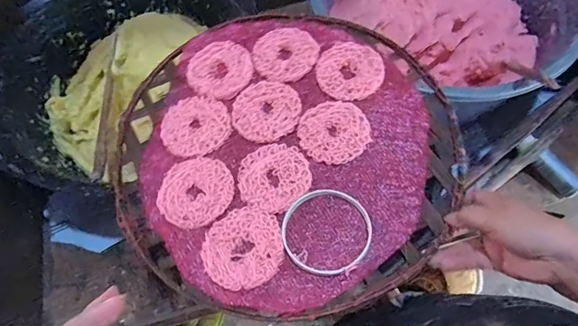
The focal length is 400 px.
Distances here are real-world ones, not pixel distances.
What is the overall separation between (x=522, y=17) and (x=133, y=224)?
28.56 inches

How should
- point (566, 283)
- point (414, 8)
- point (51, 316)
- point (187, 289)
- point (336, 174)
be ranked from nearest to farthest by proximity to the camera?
point (566, 283) < point (187, 289) < point (336, 174) < point (51, 316) < point (414, 8)

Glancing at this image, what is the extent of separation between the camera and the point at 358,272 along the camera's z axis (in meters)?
0.394

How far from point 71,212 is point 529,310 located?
65.1 cm

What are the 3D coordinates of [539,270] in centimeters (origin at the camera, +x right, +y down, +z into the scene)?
(21.4, 9.2, 34.4)

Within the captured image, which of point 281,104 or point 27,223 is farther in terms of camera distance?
point 27,223

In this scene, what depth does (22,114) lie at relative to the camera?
24.48 inches

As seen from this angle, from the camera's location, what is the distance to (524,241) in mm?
350

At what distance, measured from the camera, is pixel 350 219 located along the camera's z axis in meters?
0.419

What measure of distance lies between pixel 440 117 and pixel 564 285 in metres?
0.208

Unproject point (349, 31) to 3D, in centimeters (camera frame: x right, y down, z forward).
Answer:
(7.8, -17.0, 52.2)

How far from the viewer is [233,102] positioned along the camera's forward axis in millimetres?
486

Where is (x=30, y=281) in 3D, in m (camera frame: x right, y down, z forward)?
(-0.385, 0.176, 0.598)

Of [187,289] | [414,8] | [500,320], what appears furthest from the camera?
[414,8]

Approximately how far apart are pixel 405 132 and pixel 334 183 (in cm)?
10.3

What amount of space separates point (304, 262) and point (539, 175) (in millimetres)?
451

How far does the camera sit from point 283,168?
0.445 meters

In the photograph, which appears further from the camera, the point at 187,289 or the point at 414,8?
the point at 414,8

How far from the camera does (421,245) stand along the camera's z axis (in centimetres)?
40.7

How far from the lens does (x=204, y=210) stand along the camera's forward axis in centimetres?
42.4

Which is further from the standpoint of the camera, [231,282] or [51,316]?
[51,316]

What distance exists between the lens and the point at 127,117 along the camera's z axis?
0.476m

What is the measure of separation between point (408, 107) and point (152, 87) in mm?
318
